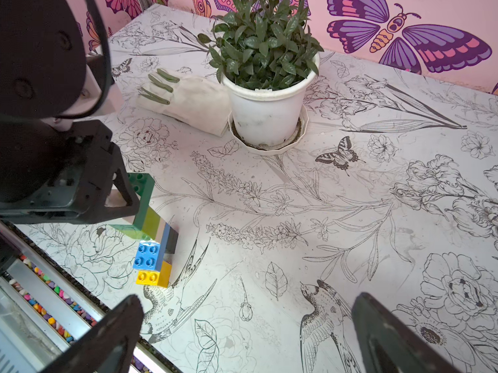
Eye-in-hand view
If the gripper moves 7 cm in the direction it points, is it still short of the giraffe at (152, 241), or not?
yes
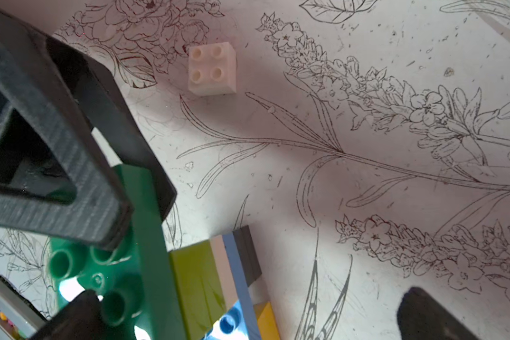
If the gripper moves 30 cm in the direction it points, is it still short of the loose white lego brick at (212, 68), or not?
no
